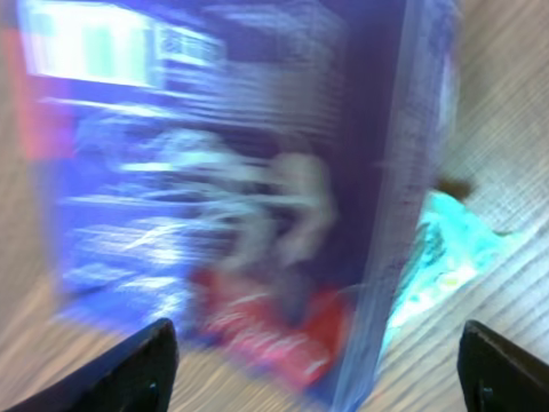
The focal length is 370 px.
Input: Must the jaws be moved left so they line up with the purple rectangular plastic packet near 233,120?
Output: yes
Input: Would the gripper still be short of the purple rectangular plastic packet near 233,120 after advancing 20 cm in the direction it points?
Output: no
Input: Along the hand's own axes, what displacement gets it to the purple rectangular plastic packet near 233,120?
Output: 3.5 cm to the left, 3.8 cm up, 8.4 cm forward
